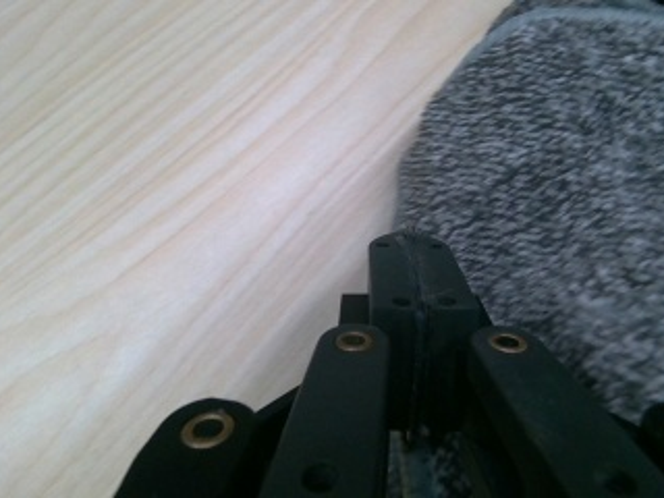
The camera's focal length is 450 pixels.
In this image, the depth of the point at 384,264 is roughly 9.0 centimetres.
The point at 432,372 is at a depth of 7.7 centimetres.
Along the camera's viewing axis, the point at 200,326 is 13.7 centimetres out.
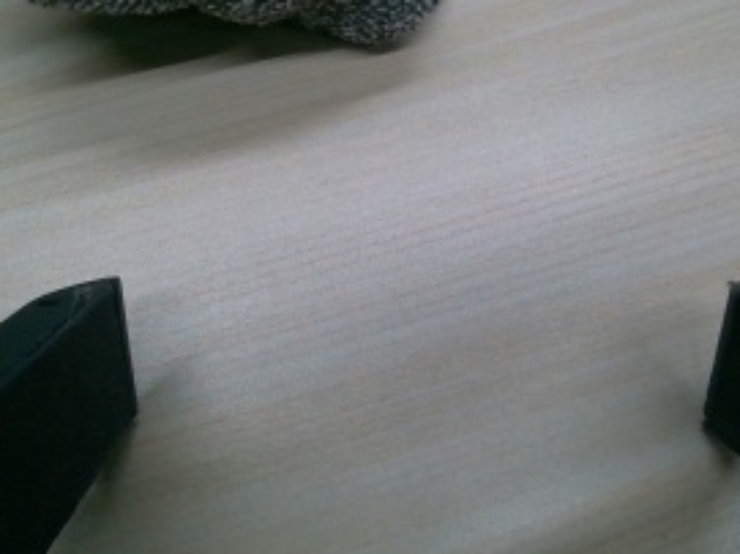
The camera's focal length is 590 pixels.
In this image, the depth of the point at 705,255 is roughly 11.1 centimetres.
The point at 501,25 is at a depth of 13.8 centimetres.
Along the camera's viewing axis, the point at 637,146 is 12.2 centimetres out.
